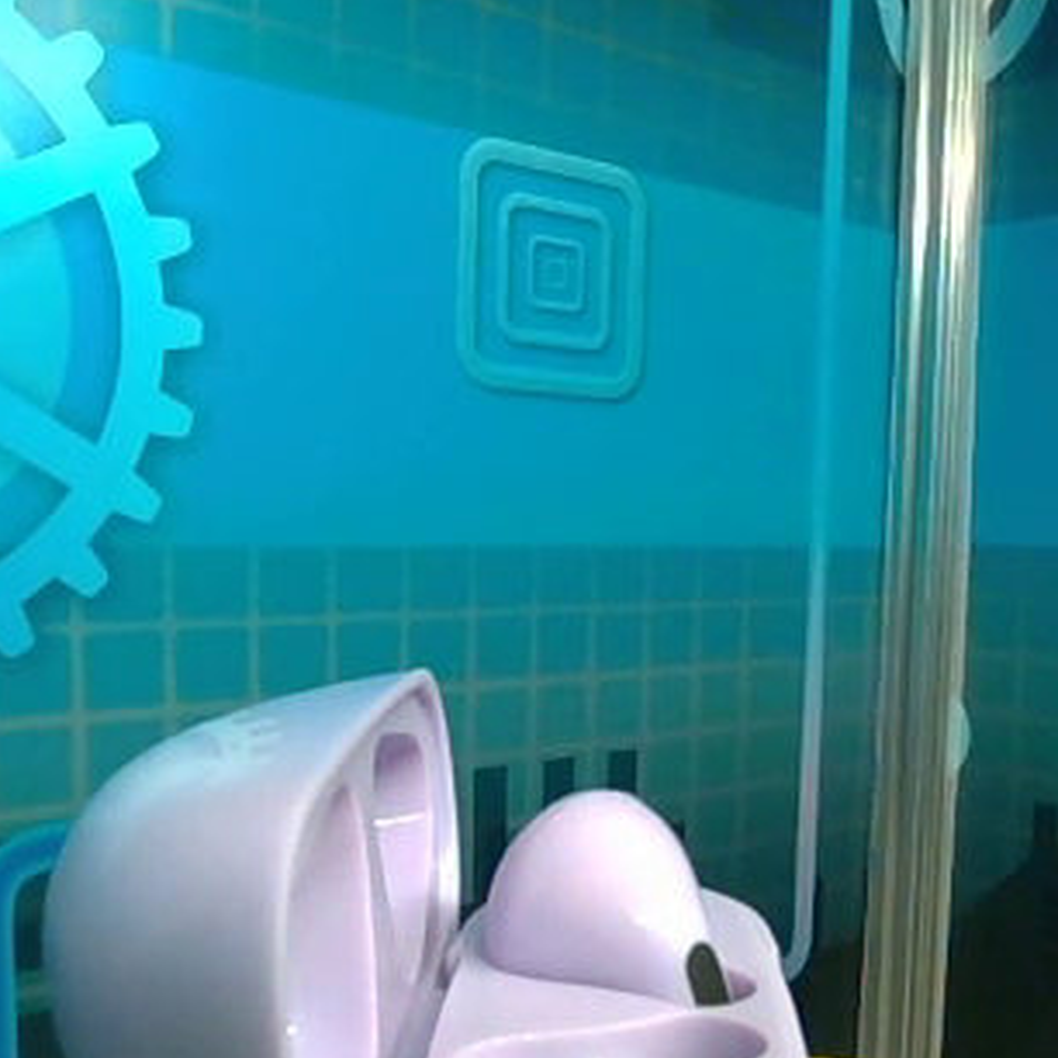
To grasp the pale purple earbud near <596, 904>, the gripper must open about 12 millimeters.
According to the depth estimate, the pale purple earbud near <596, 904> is 78 millimeters from the camera.
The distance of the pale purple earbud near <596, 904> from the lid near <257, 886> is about 25 millimeters.
